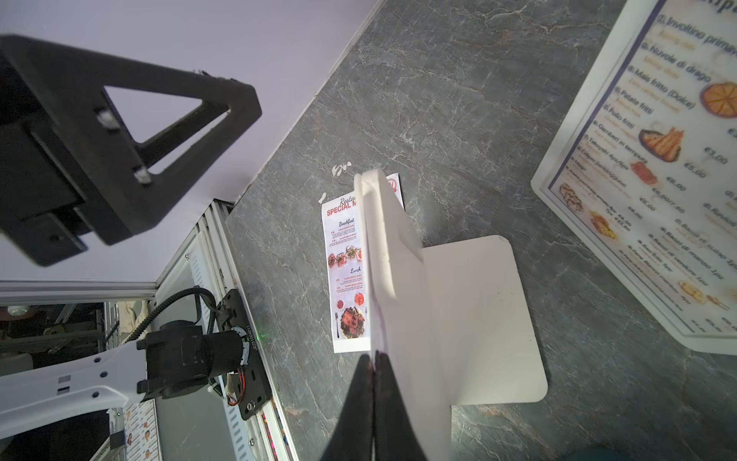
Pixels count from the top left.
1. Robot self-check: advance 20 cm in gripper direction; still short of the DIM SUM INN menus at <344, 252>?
Yes.
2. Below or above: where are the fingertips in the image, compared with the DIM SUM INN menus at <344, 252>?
Below.
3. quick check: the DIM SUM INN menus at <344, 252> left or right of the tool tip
Left.
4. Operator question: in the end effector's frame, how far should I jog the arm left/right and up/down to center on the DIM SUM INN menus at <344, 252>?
Left by 4.1 cm, down by 11.4 cm.
